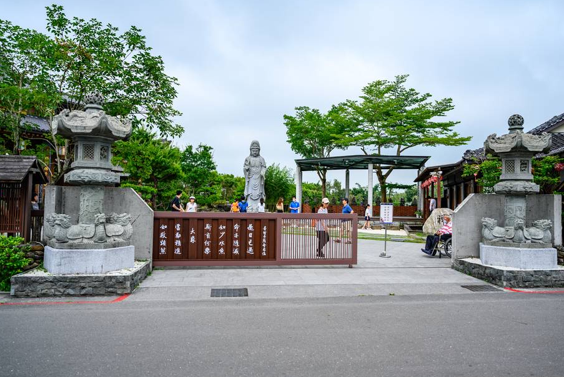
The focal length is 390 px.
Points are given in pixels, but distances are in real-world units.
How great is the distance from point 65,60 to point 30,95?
1.34 metres

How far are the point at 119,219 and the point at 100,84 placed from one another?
5.44 meters

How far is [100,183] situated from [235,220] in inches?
128

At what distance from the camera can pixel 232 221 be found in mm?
9706

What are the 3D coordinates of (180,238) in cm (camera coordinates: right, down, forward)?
(-246, 122, 951)

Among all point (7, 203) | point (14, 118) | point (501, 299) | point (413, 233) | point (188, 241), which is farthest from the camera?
point (413, 233)

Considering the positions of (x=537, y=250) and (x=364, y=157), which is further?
(x=364, y=157)

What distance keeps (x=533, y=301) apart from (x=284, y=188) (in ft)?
101

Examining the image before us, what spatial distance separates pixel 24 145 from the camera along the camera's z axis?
1414 centimetres

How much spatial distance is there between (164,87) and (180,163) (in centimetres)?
1128

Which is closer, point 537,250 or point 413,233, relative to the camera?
point 537,250

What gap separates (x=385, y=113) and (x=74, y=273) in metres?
24.4

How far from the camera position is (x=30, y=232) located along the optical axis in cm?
838

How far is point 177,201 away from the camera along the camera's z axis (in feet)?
39.1

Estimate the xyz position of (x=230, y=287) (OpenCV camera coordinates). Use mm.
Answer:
(-1006, 1949, 7676)

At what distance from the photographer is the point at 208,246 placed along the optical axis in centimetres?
962

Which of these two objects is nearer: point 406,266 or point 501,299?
point 501,299

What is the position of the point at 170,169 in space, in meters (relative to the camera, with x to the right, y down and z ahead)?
(-5.51, -0.94, 19.25)

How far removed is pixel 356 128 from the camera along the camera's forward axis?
2873cm

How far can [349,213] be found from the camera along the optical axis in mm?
11141

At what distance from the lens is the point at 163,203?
20889 mm

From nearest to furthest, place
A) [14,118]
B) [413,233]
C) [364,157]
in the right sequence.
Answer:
[14,118]
[413,233]
[364,157]

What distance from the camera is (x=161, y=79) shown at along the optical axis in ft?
39.4
